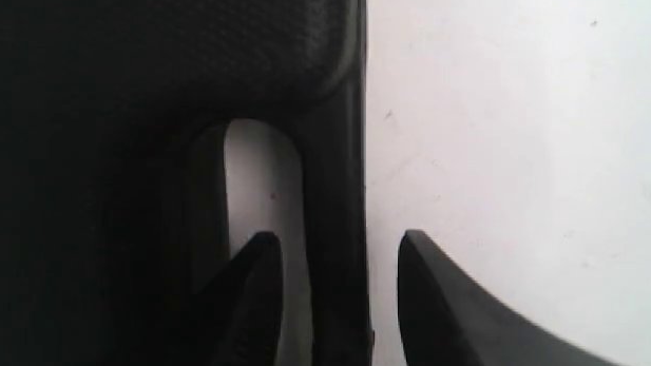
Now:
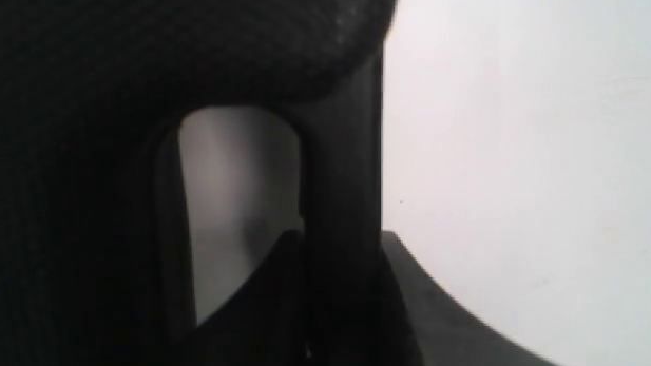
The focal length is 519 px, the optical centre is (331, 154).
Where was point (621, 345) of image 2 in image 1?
out of view
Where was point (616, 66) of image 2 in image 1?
out of view
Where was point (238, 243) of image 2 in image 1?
out of view
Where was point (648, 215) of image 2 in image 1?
out of view
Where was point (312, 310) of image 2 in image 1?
on the gripper
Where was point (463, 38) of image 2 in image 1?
out of view
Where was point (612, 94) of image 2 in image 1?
out of view
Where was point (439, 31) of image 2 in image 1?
out of view
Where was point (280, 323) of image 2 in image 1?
on the gripper
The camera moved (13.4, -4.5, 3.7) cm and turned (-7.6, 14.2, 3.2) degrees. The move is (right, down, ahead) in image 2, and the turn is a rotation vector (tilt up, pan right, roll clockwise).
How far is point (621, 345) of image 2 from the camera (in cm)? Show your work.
Same point in image 1: out of view, so can't triangulate
Depth by eye ≈ 17.8 cm
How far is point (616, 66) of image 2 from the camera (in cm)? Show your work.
Same point in image 1: out of view, so can't triangulate
Depth by eye ≈ 14.4 cm
